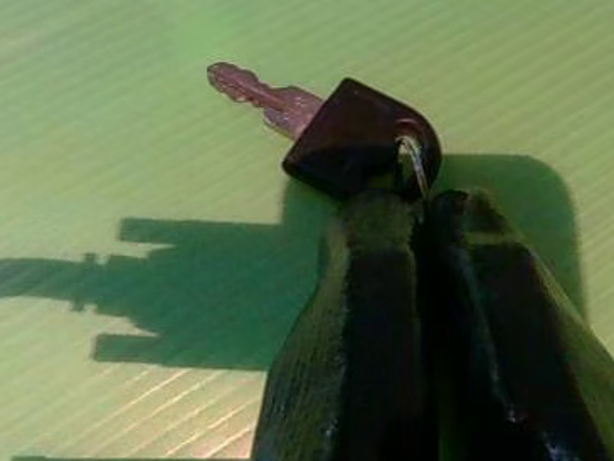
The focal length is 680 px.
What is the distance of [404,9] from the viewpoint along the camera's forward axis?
0.12 metres

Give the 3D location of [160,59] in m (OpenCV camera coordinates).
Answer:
(-0.026, -0.030, 0.121)

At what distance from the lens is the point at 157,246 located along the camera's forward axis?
0.11m

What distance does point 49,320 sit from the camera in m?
0.11

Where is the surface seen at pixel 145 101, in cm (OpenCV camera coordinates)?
(-2.8, -2.2, 11.8)

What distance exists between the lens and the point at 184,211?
0.363 feet

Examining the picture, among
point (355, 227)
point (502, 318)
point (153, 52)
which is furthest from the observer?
point (153, 52)

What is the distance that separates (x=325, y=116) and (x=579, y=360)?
0.06m

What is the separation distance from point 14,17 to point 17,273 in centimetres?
5.0

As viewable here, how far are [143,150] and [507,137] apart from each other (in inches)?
2.40

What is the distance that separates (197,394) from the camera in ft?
0.33

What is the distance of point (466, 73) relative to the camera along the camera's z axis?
11.7 centimetres

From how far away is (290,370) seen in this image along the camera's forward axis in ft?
0.27

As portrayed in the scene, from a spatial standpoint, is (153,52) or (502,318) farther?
(153,52)

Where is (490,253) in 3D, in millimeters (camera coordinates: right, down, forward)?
(23, 3, 82)

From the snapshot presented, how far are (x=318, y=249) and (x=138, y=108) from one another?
0.04 m

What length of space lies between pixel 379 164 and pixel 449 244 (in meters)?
0.03

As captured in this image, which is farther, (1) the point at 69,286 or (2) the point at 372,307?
(1) the point at 69,286

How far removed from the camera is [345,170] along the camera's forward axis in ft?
0.36

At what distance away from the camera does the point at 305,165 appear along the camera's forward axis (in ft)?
0.36

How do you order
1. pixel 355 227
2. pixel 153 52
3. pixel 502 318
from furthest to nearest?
pixel 153 52 → pixel 355 227 → pixel 502 318

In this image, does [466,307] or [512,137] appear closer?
[466,307]

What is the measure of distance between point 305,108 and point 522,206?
4.0cm
